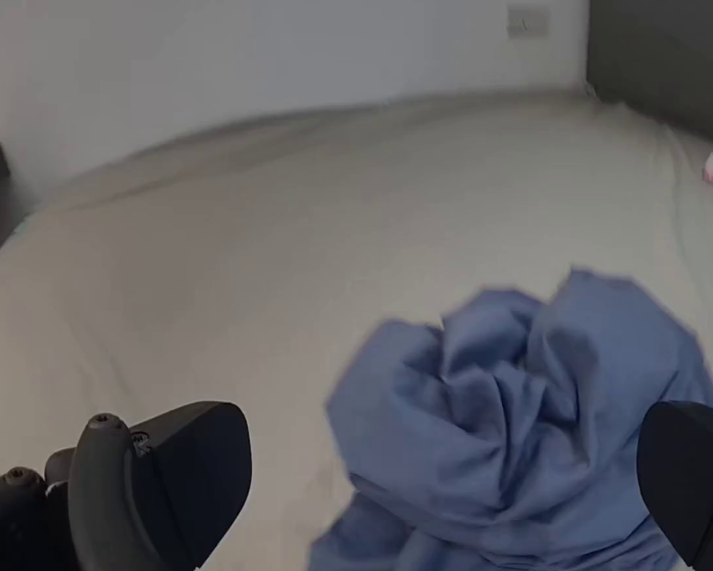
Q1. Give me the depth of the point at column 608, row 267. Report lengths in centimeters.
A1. roughly 38.7 centimeters

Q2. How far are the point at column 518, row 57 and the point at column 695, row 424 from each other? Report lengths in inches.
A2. roughly 53.1 inches

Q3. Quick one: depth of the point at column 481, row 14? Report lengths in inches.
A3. roughly 36.3 inches

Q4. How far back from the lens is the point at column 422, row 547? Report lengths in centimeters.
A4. roughly 21.0 centimeters

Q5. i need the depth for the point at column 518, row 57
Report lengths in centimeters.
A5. roughly 101.9 centimeters

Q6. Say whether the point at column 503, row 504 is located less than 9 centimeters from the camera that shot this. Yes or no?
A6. no

